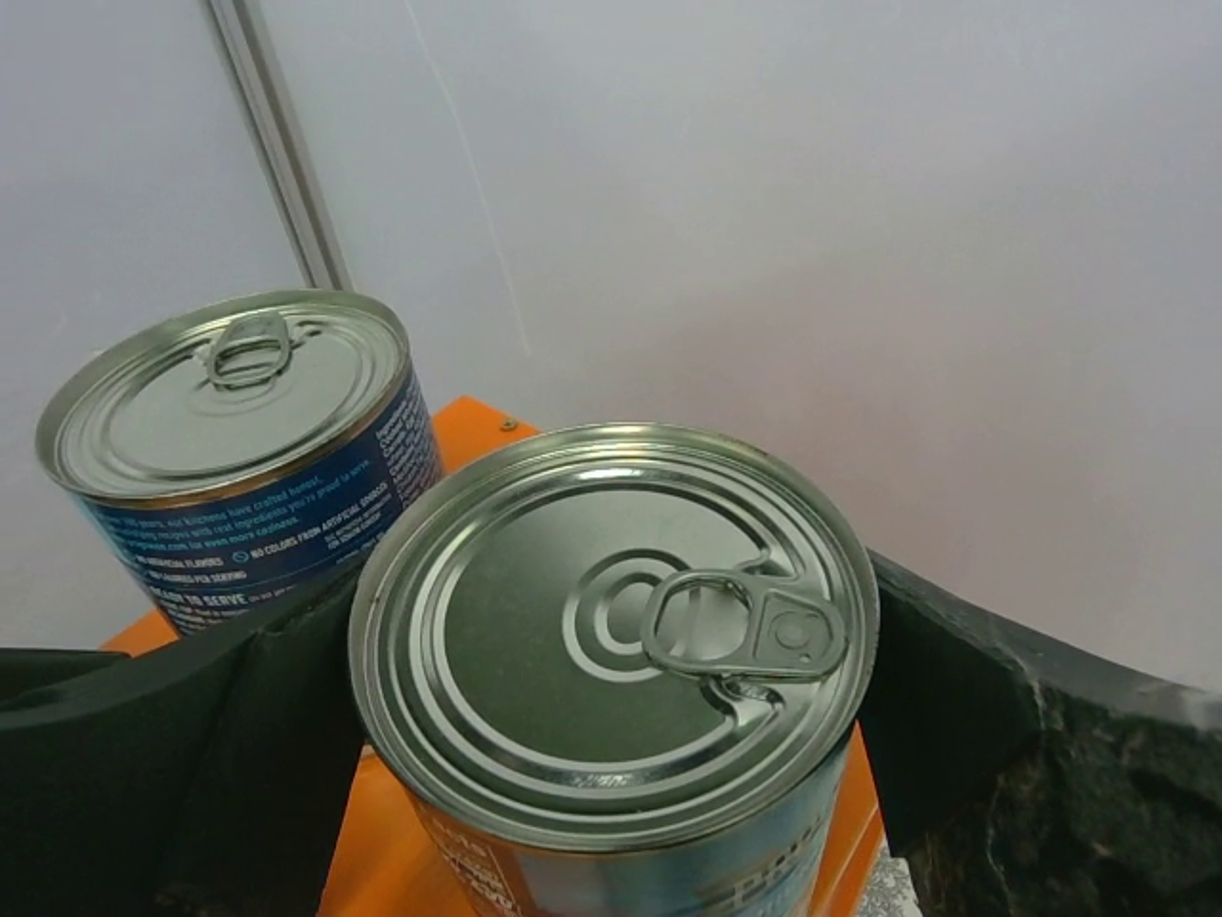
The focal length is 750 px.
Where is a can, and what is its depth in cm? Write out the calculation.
Location: (613, 639)
Edge pixels: (352, 670), (869, 670)
Apparent size = 869 - 352 = 517 px
True size ≈ 7.2 cm
Distance from the camera = focal length · true size / apparent size = 750 · 7.2 / 517 = 10.4 cm
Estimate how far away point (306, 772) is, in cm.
10.6
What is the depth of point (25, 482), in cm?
55.0
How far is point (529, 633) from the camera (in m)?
0.112
